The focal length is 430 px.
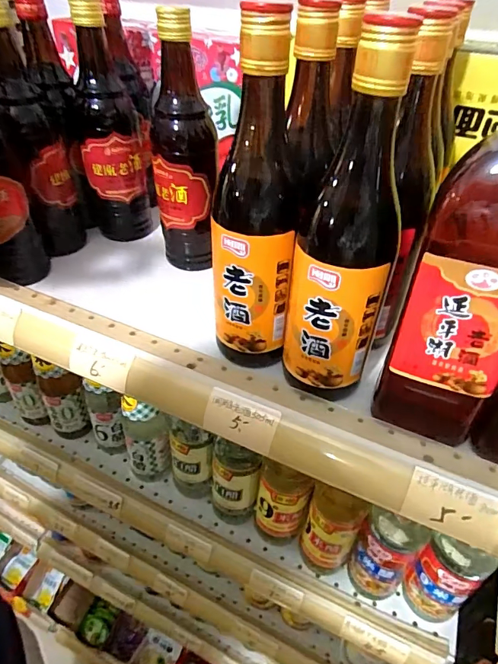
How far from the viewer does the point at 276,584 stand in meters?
0.540

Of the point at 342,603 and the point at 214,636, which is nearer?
the point at 342,603

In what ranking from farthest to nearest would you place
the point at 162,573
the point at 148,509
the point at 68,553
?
the point at 68,553 > the point at 162,573 > the point at 148,509

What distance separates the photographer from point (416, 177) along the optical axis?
32.5 cm

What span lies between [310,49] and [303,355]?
21.2 centimetres

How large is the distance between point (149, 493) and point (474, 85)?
64.1 cm

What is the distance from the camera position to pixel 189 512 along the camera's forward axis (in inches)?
24.05

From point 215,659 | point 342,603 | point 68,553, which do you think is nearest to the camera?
point 342,603

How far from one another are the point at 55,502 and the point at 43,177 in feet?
2.325

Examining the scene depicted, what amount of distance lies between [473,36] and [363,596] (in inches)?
27.04

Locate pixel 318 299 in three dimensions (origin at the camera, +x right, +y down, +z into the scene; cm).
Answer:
(4.7, -2.2, 28.7)

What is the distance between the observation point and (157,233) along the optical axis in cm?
55.4

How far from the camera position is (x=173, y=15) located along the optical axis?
0.358m

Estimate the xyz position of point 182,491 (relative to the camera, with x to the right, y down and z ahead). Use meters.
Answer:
(-0.095, 0.229, 0.615)

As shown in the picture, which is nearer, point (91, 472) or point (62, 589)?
point (91, 472)

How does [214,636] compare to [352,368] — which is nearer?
[352,368]

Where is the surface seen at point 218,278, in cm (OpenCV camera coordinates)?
(-2.3, -4.1, 32.8)

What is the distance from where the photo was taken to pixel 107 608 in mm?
1362

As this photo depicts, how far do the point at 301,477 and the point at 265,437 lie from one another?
0.591 feet

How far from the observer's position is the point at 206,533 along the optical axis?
1.907 ft

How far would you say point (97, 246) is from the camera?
0.536m

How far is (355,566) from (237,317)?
363 millimetres

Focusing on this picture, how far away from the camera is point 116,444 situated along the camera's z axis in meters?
0.651
